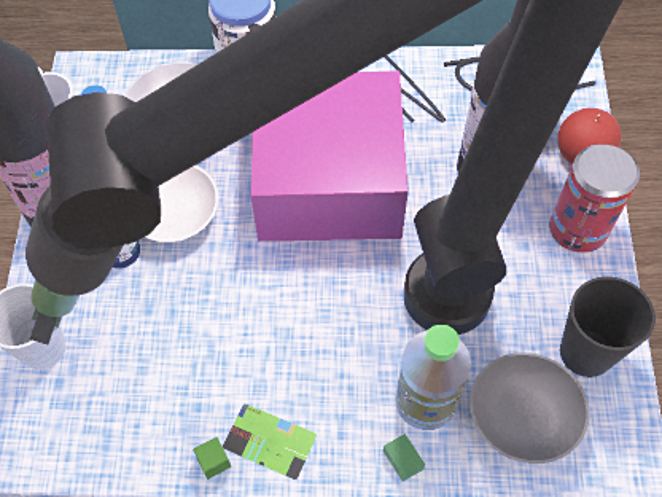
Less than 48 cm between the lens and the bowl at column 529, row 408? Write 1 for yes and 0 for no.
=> 0
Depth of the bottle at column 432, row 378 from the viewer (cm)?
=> 79.8 cm
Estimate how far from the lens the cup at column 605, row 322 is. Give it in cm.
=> 93.1 cm
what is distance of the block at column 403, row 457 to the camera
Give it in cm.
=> 86.8 cm
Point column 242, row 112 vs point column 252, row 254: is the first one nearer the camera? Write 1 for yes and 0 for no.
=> 1
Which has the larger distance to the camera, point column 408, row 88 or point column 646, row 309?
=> point column 408, row 88
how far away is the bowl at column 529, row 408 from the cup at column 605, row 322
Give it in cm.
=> 12.3 cm
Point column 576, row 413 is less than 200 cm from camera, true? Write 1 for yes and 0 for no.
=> 1
